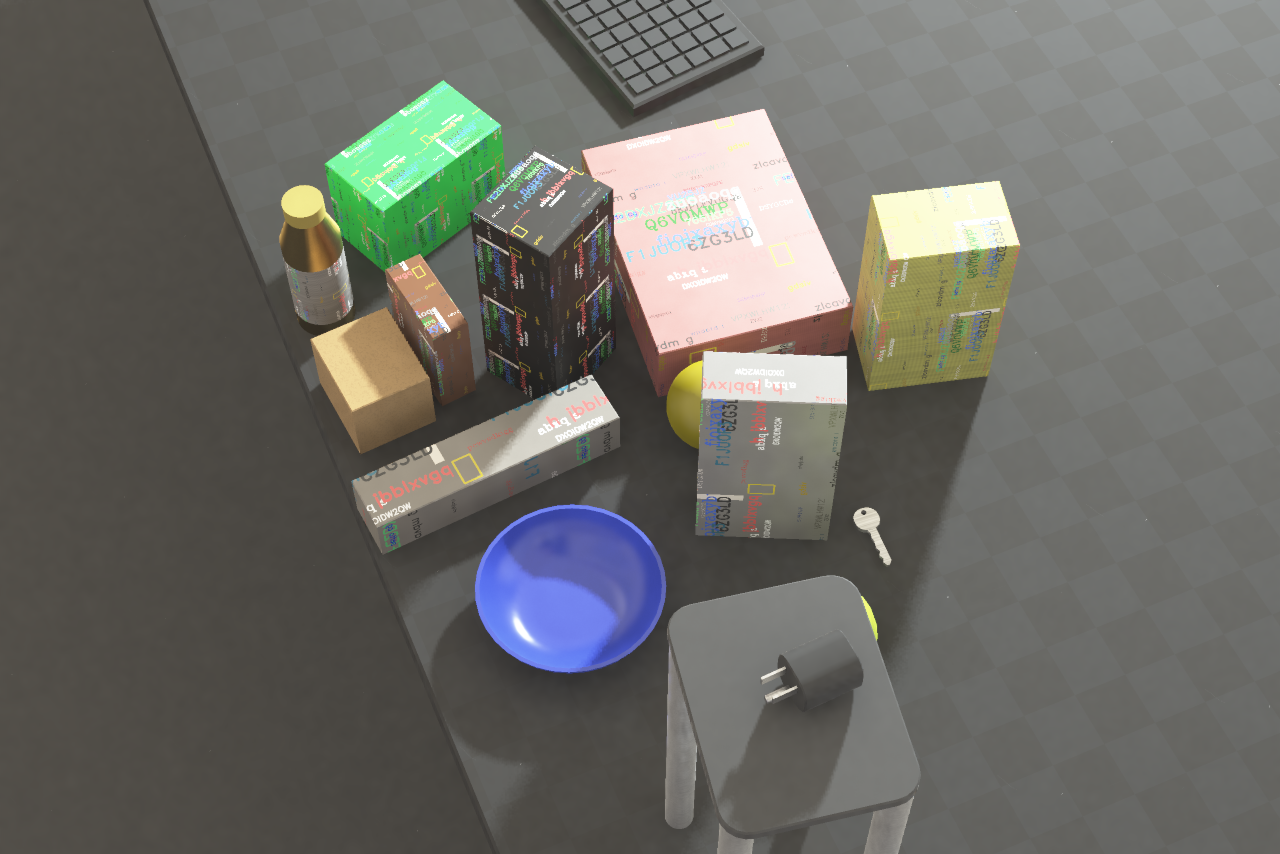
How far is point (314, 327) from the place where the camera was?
155.5cm

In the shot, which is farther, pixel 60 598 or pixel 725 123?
pixel 60 598

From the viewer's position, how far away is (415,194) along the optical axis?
1543 millimetres

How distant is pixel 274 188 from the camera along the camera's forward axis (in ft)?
5.398

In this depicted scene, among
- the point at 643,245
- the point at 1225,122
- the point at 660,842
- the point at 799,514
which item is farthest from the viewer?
the point at 1225,122

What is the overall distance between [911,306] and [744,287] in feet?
0.442

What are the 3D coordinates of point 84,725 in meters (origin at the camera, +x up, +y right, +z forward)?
(-0.304, -0.565, 2.078)

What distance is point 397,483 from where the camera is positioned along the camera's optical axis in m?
1.444

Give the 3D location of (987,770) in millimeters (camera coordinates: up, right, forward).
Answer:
(-230, 232, 1365)

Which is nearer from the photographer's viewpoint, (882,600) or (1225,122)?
(882,600)

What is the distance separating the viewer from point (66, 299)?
2378mm

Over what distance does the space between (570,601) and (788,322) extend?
0.264 m

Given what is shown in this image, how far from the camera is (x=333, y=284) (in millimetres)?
1518

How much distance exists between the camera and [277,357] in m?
2.332

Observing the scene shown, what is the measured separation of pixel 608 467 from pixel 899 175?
364mm

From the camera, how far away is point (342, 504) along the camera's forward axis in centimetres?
222.4

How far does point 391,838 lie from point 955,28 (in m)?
0.944

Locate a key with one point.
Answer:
(871, 527)
